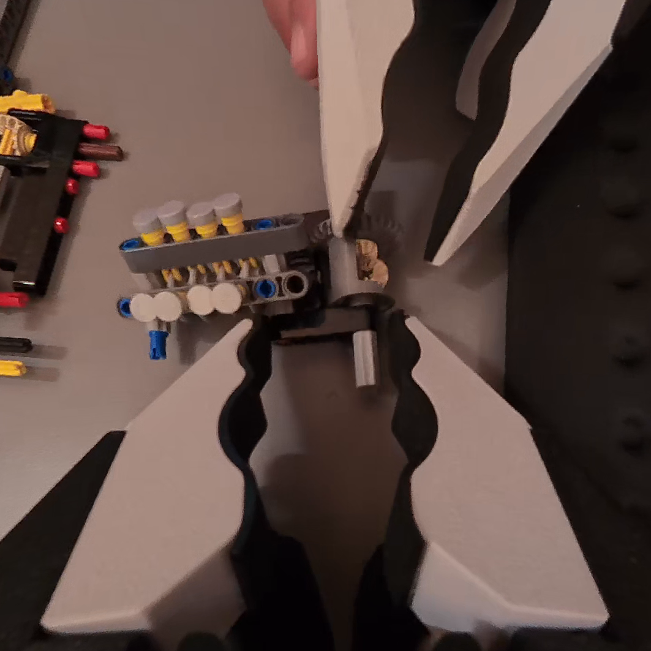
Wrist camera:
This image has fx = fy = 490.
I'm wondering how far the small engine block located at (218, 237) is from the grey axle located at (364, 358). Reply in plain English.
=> Roughly 5.1 centimetres.
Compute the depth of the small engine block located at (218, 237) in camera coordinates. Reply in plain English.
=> Looks like 13.5 centimetres.
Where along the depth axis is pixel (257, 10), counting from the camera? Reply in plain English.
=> Pixel (257, 10) sits about 21.6 centimetres away.
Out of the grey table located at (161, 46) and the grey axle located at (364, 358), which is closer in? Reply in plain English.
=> Looks like the grey axle.
